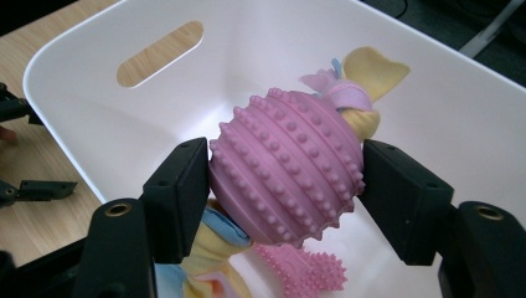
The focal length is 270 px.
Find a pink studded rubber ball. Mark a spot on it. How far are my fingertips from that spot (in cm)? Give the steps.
Where the fingertips would meet: at (283, 164), depth: about 11.2 cm
Pink studded rubber ball: at (287, 160), depth: about 8.1 cm
Ahead = object depth - fingertip depth = 8.1 - 11.2 = -3.1 cm
Right of the fingertips: about -0.1 cm
Down from the fingertips: about -0.3 cm
Distance = sqrt(ahead^2 + right^2 + down^2) = sqrt((-3.1)^2 + (-0.1)^2 + (-0.3)^2) = 3.1 cm
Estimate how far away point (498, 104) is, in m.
0.153
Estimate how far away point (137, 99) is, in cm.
22.2
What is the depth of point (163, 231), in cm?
7.1
